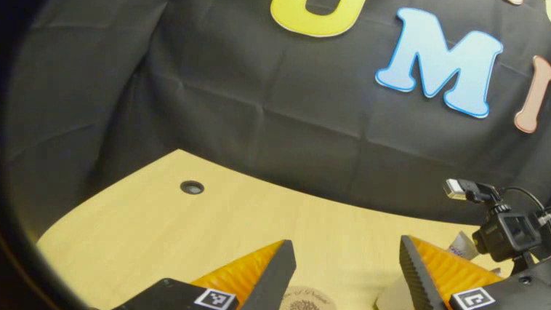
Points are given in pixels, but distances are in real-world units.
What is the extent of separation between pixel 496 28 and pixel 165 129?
1.472 metres

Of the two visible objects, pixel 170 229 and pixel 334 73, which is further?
pixel 334 73

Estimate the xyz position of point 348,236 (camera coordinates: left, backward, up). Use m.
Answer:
(-0.171, -0.538, -0.237)

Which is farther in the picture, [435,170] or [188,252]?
[435,170]

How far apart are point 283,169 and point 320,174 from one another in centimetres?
13.5

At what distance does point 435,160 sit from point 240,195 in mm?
675

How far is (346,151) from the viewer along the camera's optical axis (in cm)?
76.9

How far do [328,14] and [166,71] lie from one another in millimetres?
686

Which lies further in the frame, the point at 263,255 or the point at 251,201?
the point at 251,201

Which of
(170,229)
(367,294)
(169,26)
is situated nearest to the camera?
(367,294)

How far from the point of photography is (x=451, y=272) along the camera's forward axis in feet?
0.251

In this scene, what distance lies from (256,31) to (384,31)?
0.453 metres

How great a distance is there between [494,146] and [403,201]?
0.457 meters

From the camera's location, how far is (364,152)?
75.4 cm

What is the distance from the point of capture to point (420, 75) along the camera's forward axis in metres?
0.631

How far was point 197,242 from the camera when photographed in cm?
41.9

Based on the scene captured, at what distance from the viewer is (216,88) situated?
82.0 centimetres

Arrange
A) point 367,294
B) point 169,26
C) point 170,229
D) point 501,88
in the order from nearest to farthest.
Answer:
point 367,294, point 170,229, point 501,88, point 169,26

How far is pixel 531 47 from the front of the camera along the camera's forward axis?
41.7cm

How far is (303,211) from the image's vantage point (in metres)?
0.617

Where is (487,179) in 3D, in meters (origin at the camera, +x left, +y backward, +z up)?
(-0.826, -0.642, -0.136)

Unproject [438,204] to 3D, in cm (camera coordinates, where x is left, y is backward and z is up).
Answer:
(-62.2, -73.4, -24.3)

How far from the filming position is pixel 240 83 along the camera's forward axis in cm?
79.4
